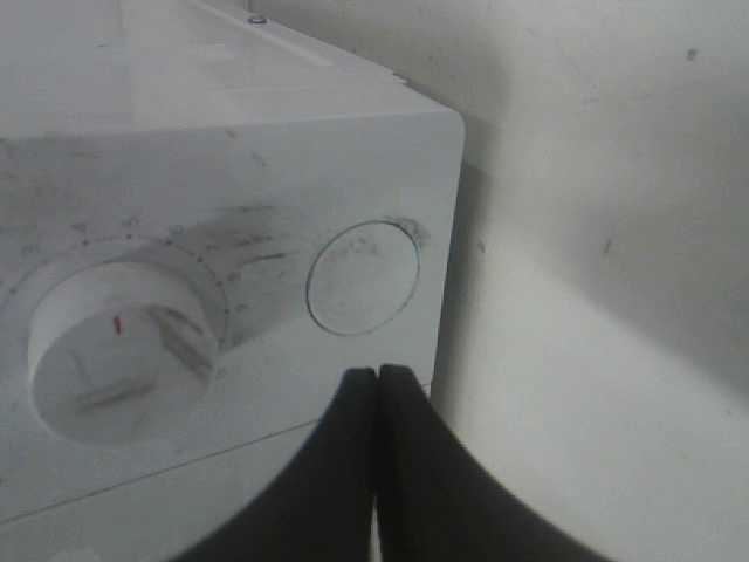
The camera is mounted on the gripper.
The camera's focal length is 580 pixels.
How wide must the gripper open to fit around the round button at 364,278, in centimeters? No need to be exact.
4cm.
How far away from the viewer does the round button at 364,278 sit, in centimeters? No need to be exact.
16cm.
